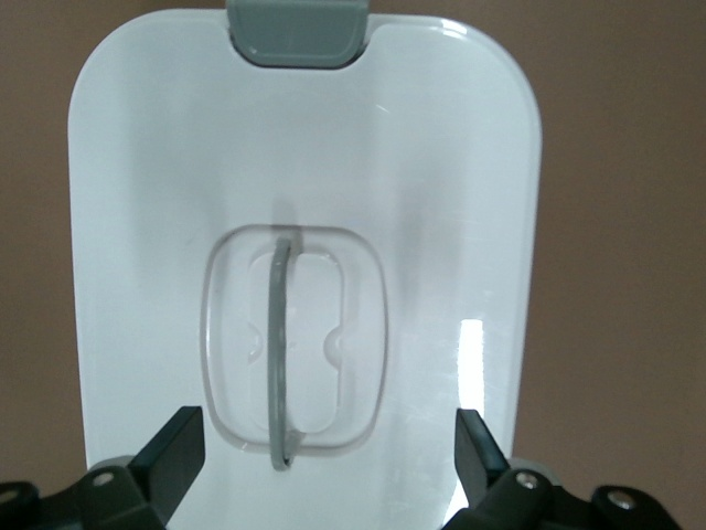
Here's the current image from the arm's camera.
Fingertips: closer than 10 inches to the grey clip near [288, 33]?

Yes

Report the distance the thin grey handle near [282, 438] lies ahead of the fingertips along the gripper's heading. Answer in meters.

The thin grey handle near [282, 438] is 0.048 meters ahead.

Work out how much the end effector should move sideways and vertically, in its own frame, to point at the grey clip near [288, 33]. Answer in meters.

To line the gripper up with the grey clip near [288, 33] in its own frame, it should move 0.021 meters to the left and 0.166 meters up.

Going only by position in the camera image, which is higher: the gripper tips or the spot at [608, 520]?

The gripper tips are higher in the camera image.

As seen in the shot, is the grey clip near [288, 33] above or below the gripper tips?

The grey clip near [288, 33] appears above the gripper tips in the shot.

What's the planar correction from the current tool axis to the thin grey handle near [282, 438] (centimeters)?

To center the thin grey handle near [282, 438] on the tool axis, the gripper moves 2.7 centimeters to the left and 2.7 centimeters down.

